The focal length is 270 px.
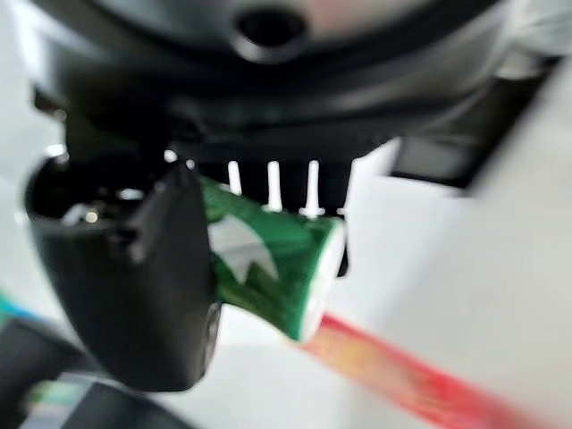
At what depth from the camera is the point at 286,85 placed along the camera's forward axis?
0.05 m

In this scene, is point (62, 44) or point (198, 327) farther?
point (198, 327)

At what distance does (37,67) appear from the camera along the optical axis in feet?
0.15

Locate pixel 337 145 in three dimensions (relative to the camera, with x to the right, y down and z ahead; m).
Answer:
(0.012, -0.018, 0.061)

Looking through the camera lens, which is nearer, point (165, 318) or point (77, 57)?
point (77, 57)

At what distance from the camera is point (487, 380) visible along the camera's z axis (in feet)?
0.90

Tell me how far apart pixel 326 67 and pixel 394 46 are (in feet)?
0.04

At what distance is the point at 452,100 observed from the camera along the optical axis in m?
0.05

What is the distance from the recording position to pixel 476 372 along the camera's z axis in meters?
0.28

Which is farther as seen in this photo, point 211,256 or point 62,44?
point 211,256

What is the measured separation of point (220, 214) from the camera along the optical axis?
0.09 metres

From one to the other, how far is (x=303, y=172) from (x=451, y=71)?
6.9 cm

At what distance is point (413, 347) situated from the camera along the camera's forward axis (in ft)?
1.07

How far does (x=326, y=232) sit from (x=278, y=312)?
0.03m

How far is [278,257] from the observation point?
0.290 ft

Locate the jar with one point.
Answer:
(267,260)

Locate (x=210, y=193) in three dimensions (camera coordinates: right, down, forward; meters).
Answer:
(-0.027, -0.011, 0.096)

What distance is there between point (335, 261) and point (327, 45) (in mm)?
69
